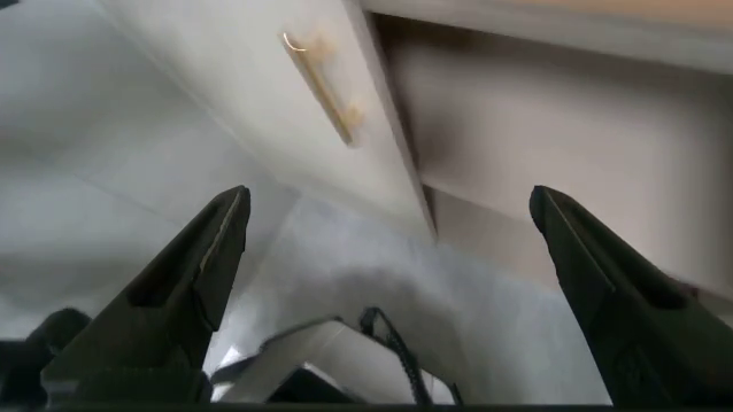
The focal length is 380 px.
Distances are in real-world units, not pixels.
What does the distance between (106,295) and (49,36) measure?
0.440m

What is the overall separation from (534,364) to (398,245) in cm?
39.1

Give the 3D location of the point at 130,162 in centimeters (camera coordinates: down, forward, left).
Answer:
(-6.8, 58.1, 36.6)

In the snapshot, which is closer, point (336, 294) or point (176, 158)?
point (176, 158)

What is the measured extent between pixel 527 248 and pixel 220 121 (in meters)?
0.648

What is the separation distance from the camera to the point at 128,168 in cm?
58.2

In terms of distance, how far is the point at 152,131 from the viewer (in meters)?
0.586

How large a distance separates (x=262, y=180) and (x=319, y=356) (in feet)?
1.409

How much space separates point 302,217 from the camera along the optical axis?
3.449 ft

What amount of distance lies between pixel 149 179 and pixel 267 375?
381mm

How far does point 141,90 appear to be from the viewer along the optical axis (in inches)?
21.51

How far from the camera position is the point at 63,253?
0.574 meters

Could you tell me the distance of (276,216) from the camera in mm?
990

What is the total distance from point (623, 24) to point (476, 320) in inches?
30.05

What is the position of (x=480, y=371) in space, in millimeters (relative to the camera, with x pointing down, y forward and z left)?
(347, 790, -239)

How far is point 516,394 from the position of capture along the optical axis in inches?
29.75

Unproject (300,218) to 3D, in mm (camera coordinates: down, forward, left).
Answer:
(36, 1054, 185)

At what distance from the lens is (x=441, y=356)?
82.3cm

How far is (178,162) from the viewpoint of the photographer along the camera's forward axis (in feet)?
2.129

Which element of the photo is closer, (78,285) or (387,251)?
(78,285)

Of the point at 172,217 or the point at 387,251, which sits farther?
the point at 387,251
